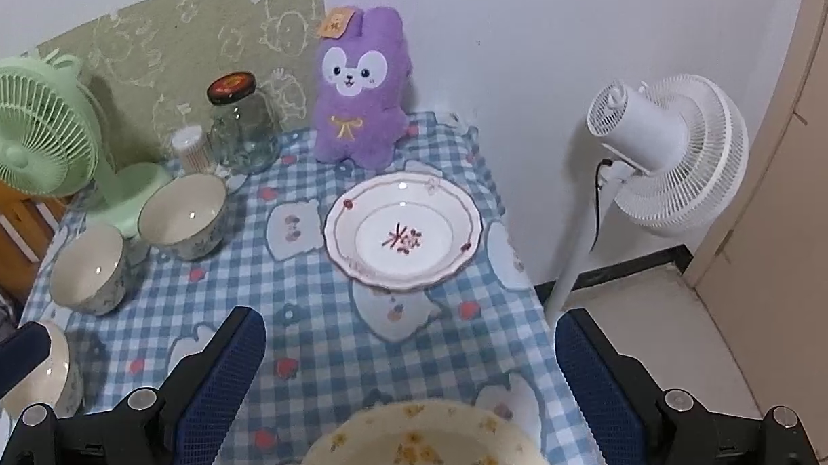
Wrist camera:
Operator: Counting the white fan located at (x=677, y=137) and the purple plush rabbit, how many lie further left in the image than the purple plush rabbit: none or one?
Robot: none
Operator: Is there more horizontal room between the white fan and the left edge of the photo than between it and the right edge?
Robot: yes
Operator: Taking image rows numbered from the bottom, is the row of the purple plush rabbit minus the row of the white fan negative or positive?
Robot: positive
